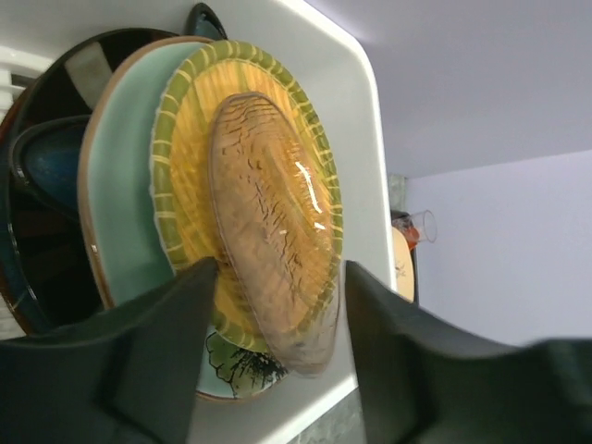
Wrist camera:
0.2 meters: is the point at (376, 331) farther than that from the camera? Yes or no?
no

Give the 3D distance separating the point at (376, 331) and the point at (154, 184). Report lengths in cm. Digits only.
10.3

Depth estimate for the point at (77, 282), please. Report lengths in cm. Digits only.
17.4

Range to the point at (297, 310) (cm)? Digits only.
23.2

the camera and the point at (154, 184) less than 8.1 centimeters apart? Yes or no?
no

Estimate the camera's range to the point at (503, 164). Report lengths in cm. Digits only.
72.0

